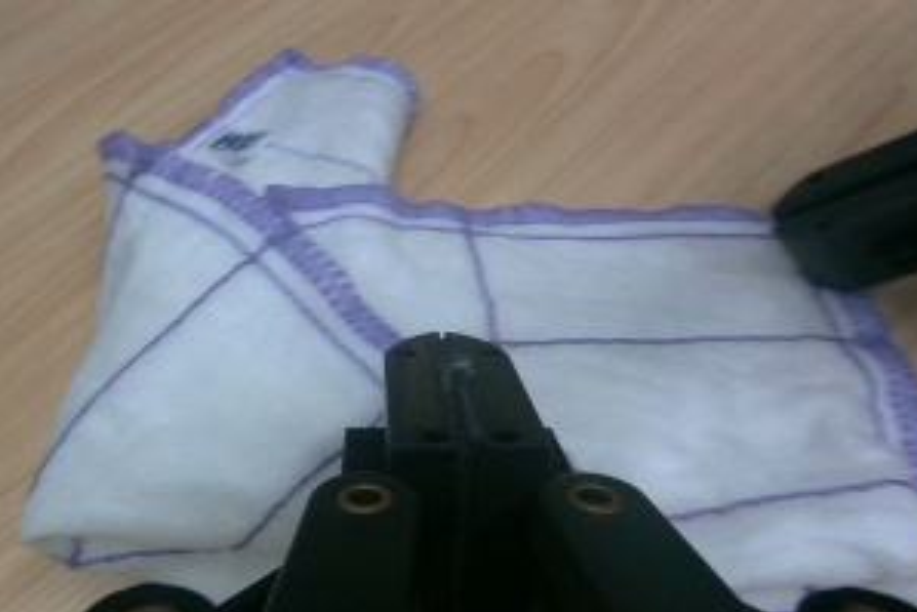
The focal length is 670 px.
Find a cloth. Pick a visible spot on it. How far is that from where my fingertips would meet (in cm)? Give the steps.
Where the fingertips would meet: pixel (435, 413), depth ≈ 11.4 cm
Cloth: pixel (724, 389), depth ≈ 15.5 cm
Forward = object depth - fingertip depth = 15.5 - 11.4 = 4.1 cm
Right of the fingertips ≈ 7.1 cm
Down from the fingertips ≈ -0.3 cm
Total distance = sqrt(forward^2 + right^2 + down^2) = sqrt(4.1^2 + 7.1^2 + (-0.3)^2) = 8.2 cm
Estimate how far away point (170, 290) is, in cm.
14.9
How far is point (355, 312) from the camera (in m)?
0.15
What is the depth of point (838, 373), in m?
0.15
